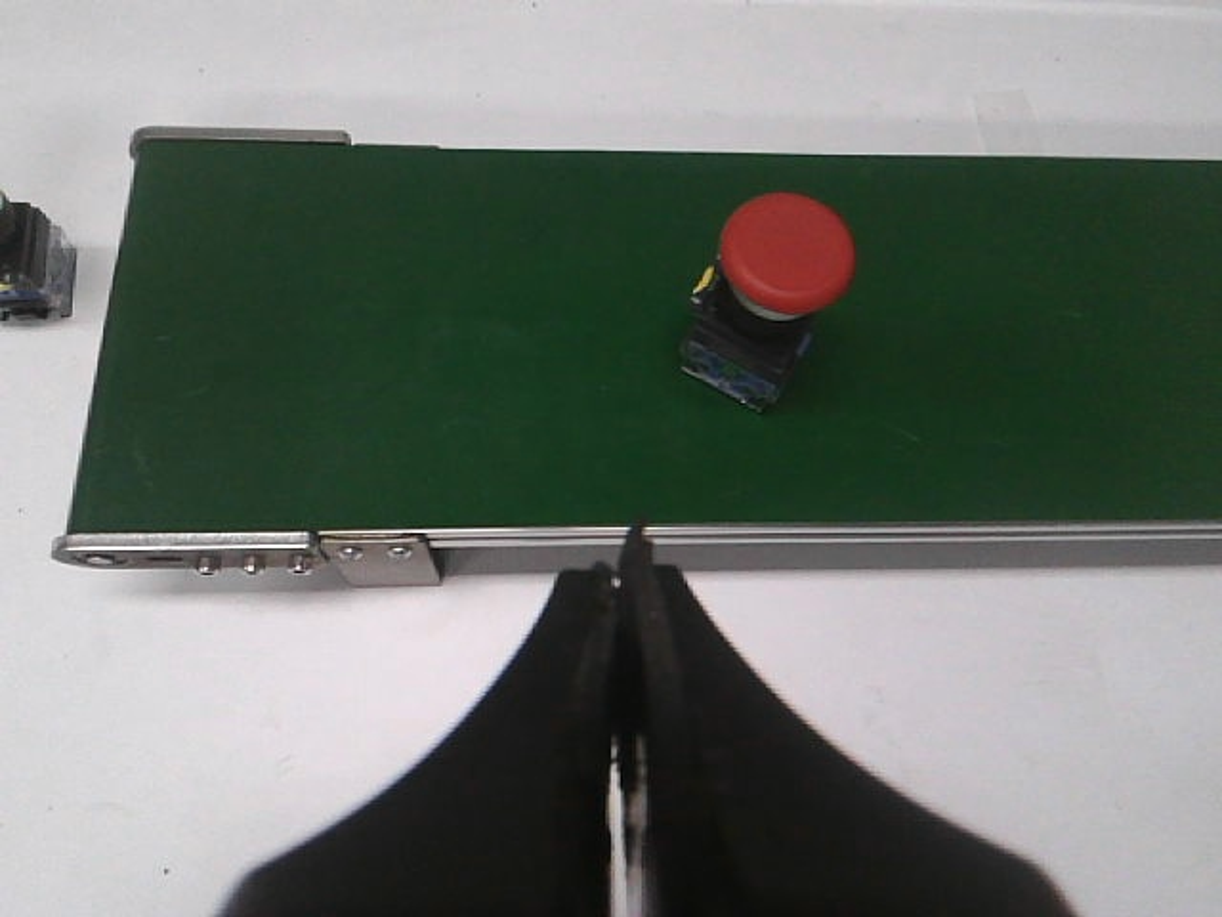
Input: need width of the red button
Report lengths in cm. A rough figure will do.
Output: 4 cm
